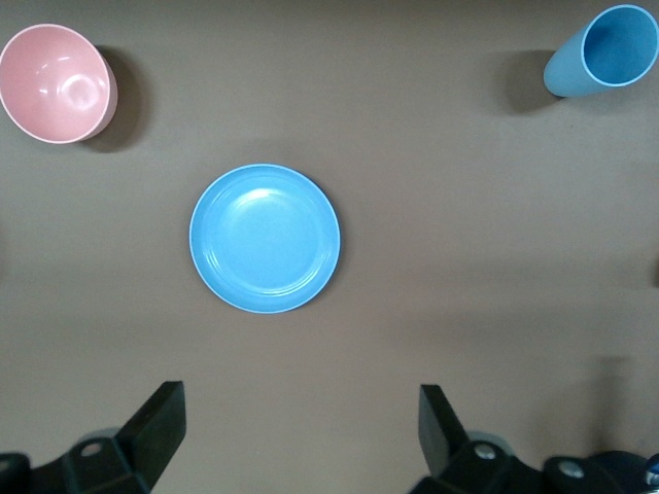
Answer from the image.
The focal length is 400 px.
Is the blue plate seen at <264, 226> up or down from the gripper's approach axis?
up
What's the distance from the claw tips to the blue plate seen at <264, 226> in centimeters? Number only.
39.0
